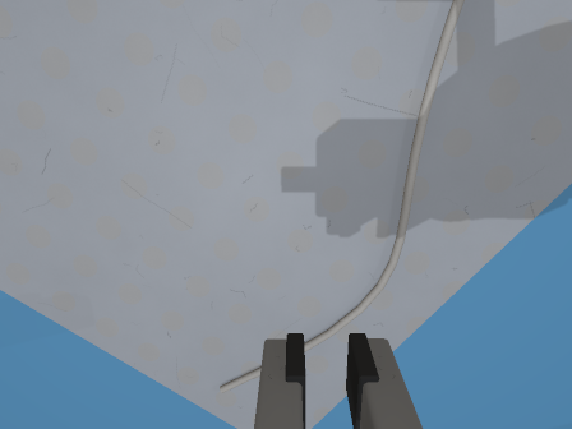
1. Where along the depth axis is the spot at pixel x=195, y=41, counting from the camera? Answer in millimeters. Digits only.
190
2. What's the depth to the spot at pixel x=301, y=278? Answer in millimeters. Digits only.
223
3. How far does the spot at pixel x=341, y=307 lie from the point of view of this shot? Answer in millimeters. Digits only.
228
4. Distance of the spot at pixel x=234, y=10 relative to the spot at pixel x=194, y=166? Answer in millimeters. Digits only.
76
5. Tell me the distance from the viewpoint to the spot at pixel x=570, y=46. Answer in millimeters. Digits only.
183
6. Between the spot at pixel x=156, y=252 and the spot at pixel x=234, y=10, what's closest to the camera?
spot at pixel x=234, y=10
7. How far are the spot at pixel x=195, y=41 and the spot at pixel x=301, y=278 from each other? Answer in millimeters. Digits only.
134
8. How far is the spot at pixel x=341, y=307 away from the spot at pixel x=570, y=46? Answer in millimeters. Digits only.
170
